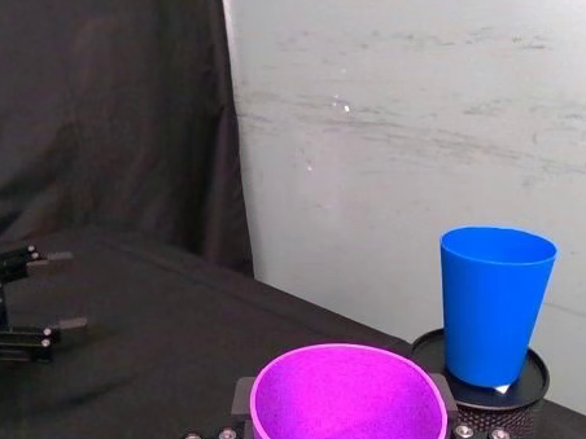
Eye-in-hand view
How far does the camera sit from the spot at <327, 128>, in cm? 88.3 cm.
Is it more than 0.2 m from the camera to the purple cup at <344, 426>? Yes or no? no
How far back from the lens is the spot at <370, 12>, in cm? Looks like 76.3 cm.
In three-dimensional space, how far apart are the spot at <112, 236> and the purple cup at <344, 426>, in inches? About 28.6 in, straight-line.
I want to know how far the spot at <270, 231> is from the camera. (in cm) The depth is 106.6 cm.
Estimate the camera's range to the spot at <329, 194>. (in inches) Looks like 36.1 in.
